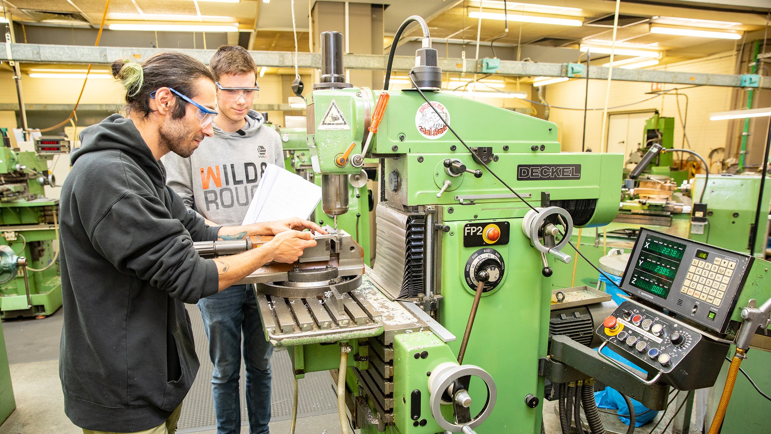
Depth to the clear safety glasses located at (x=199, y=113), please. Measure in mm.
Around 1126 mm.
